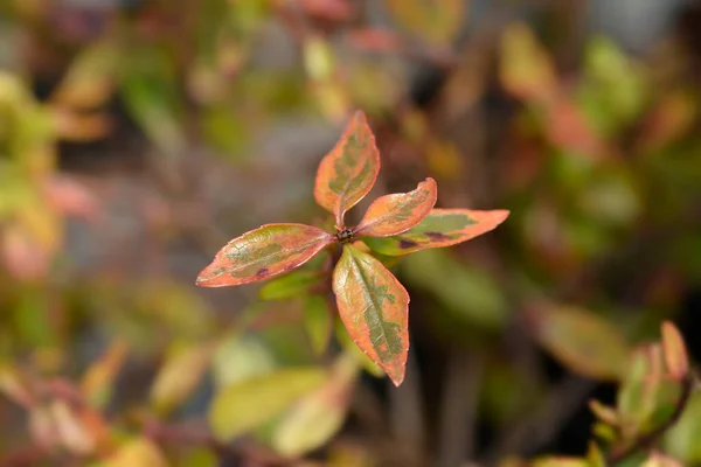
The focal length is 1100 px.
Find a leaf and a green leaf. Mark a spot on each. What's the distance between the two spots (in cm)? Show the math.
Leaf: at (439, 230), depth ≈ 21.4 cm
Green leaf: at (373, 309), depth ≈ 20.4 cm
Difference in the image plane ≈ 2.0 cm
Depth difference = 21.4 − 20.4 = 1.0 cm
Straight-line distance = √(difference in the image plane² + depth difference²) = √(2.0² + 1.0²) = 2.2 cm
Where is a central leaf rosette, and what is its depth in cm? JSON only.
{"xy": [356, 267], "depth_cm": 20.8}
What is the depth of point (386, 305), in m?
0.204
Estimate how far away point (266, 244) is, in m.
0.204
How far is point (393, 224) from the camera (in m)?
0.206
